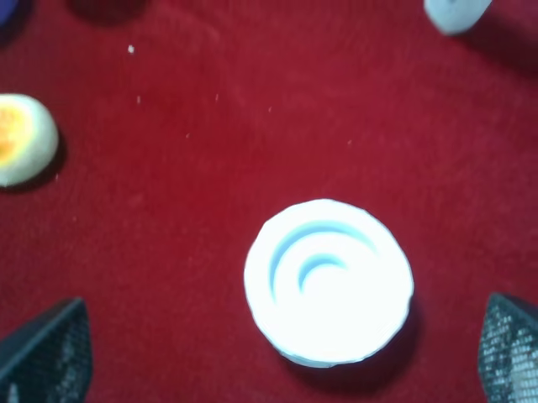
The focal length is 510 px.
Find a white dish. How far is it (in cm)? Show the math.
Position in the image: (328, 281)
Opposite edges: (282, 211), (372, 355)
Apparent size = sqrt((372 - 282)^2 + (355 - 211)^2) = 170 px
Physical size ≈ 10.3 cm
Distance from the camera = focal length * physical size / apparent size = 510 * 10.3 / 170 = 30.9 cm
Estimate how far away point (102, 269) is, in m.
0.362
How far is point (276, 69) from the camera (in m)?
0.427
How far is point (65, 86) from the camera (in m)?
0.420
